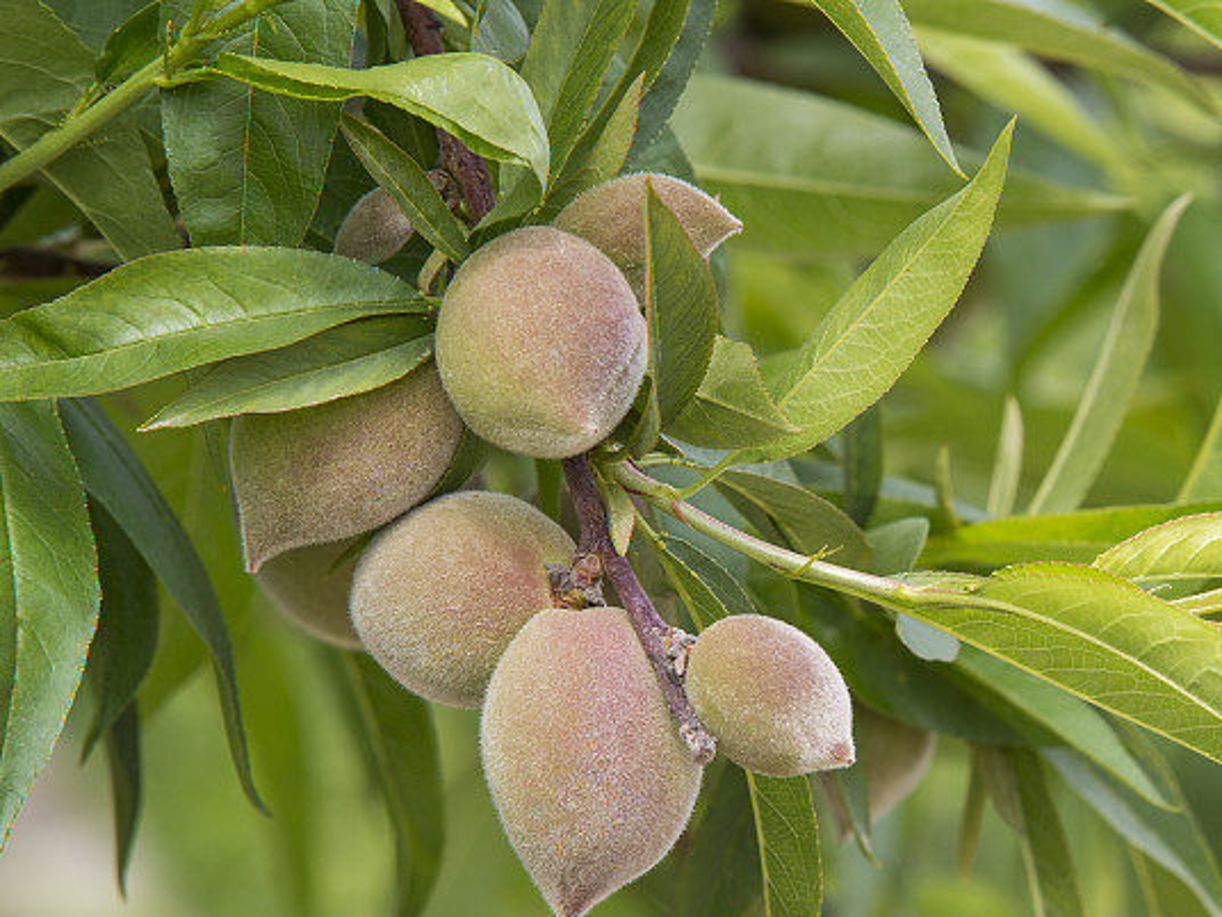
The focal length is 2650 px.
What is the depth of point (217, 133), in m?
0.314
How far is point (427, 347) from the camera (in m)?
0.316
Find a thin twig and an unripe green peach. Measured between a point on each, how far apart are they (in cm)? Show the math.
Thin twig: pixel (637, 605), depth ~ 31.3 cm
Unripe green peach: pixel (584, 758), depth ~ 30.1 cm
Offset across the image ~ 1.8 cm
Depth offset = 31.3 - 30.1 = 1.2 cm
Total distance = sqrt(offset across the image**2 + depth offset**2) = sqrt(1.8**2 + 1.2**2) = 2.2 cm
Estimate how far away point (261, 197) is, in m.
0.315
